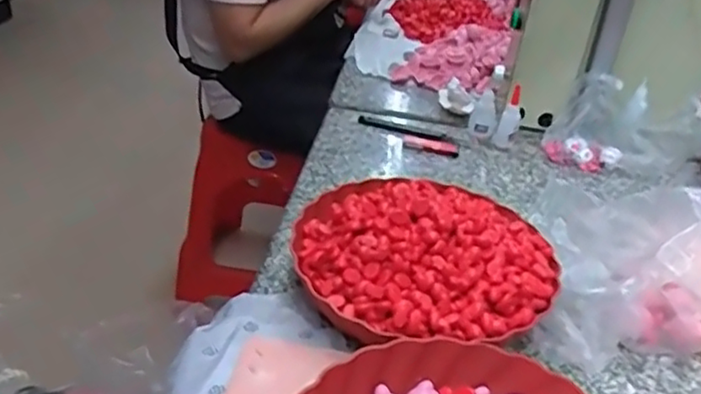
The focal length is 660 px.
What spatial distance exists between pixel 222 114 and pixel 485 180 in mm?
649

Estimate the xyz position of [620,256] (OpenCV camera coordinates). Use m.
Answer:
(0.257, 0.057, 0.625)

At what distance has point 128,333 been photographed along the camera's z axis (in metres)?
1.22

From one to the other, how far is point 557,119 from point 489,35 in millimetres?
266

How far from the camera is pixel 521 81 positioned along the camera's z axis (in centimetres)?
90.3

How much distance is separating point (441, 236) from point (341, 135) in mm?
336

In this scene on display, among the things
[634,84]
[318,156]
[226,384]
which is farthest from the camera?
[634,84]

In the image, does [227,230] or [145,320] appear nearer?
[145,320]

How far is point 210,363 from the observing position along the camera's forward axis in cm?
51.9

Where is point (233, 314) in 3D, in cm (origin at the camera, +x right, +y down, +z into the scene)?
(-10.1, 10.2, 57.0)

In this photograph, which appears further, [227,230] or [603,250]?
[227,230]

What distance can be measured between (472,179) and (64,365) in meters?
0.90

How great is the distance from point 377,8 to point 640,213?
2.679 ft

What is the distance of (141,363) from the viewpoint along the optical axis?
47.12 inches

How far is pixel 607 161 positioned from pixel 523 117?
0.410 feet

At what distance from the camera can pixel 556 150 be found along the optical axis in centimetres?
88.3

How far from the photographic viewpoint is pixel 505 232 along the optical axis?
1.993 ft

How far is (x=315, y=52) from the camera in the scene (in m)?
1.28

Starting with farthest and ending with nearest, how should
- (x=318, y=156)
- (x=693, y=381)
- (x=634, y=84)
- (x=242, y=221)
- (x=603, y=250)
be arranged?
(x=242, y=221)
(x=634, y=84)
(x=318, y=156)
(x=603, y=250)
(x=693, y=381)

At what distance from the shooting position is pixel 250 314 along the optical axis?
0.57 m

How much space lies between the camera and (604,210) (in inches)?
25.20

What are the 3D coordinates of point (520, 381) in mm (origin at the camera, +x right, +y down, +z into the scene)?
(126, 138, 488)

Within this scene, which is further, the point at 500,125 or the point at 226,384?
the point at 500,125
